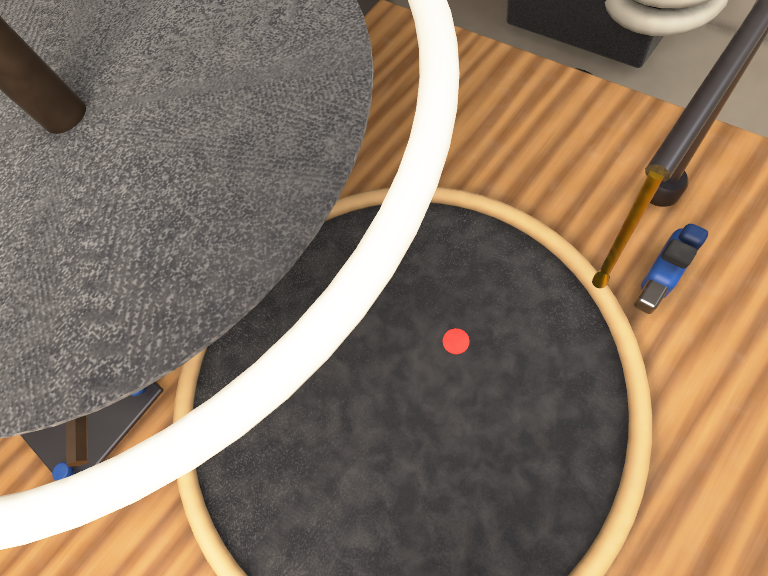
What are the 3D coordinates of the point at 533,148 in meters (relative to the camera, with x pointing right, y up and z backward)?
(0.367, 0.343, -1.217)

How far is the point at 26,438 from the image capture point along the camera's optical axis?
112.4 centimetres

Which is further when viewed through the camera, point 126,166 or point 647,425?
point 647,425

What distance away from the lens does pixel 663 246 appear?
103.6 centimetres

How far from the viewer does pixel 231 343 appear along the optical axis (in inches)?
44.61

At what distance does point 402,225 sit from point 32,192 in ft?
1.951

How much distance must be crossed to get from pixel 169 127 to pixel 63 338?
0.348 metres

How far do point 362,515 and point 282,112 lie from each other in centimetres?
73.0

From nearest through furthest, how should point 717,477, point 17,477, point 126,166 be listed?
point 126,166, point 717,477, point 17,477

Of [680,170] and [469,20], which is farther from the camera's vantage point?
[469,20]

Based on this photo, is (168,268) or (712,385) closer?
(168,268)

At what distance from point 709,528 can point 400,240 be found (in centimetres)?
75.9

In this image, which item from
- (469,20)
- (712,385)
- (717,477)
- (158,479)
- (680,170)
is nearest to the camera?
(158,479)

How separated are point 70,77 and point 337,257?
2.007ft

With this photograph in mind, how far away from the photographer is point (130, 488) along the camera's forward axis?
0.516 m

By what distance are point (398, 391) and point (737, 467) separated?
62.1 centimetres

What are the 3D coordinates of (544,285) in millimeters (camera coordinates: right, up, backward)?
(343, 5, -1059)

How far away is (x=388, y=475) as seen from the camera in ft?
3.148

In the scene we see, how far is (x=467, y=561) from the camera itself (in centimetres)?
87.9

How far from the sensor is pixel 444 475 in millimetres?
942

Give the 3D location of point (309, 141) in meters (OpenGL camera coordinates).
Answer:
(-0.106, 0.209, -0.707)

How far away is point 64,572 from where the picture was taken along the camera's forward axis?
100.3 cm

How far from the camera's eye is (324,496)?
0.964 m
